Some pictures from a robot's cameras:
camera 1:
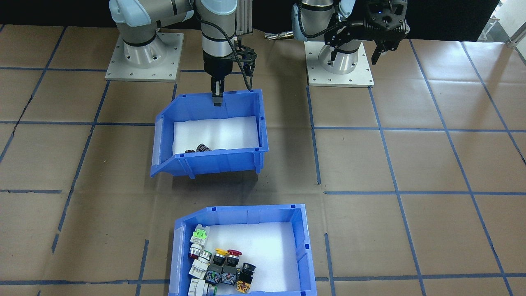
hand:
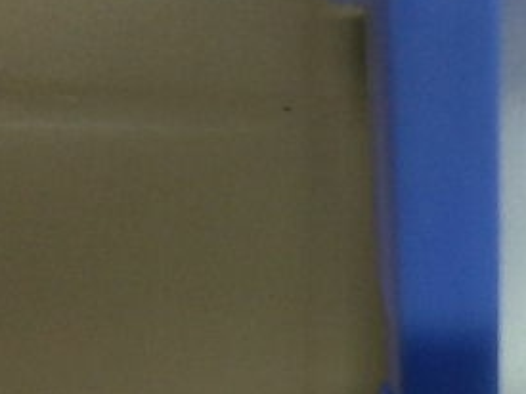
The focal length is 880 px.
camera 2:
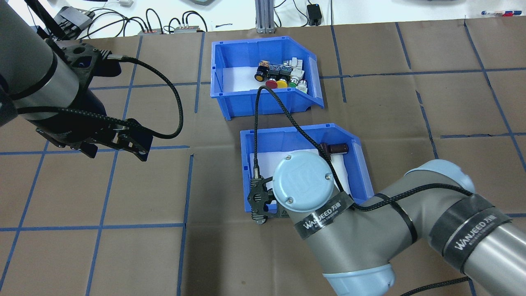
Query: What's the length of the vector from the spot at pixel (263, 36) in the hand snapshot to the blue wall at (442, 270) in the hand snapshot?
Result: About 17.7 cm.
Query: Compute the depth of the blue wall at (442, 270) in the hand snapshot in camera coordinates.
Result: It's 9.6 cm away.
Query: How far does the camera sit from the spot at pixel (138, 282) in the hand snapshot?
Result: I'd estimate 27.5 cm.
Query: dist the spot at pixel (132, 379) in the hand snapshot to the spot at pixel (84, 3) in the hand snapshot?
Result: Close to 11.3 cm.
